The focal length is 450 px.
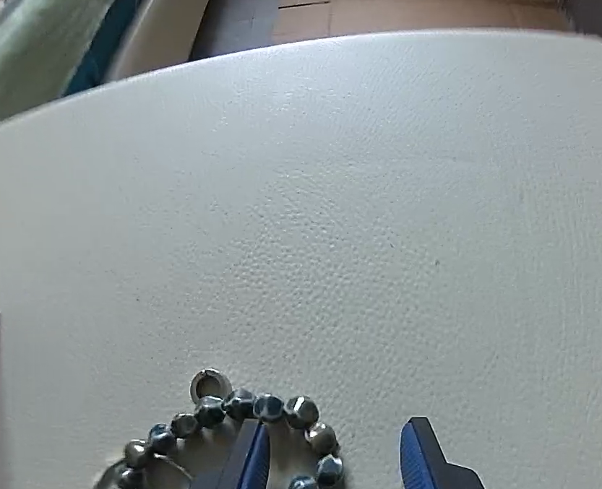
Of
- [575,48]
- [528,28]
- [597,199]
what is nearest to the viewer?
[597,199]

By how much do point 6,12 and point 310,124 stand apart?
459mm

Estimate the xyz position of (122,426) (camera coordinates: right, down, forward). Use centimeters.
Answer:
(-6.3, 6.0, 13.6)

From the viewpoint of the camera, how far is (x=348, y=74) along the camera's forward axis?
187 mm

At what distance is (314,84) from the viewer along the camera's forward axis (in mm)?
188

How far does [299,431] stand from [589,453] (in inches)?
3.48

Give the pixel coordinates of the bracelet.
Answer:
[303,484]

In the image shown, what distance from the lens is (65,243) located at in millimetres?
179

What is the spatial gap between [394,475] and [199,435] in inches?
2.44

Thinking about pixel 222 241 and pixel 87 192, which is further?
pixel 87 192

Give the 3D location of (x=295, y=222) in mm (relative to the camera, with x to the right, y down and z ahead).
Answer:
(-2, -8, 157)

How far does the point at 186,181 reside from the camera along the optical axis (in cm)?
17.7

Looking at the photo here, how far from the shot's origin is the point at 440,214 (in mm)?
146

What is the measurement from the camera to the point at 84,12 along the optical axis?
455mm

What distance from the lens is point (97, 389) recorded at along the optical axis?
0.473ft

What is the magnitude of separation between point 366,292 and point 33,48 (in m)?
0.443

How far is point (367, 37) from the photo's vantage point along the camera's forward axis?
0.197m

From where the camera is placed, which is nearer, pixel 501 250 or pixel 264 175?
pixel 501 250
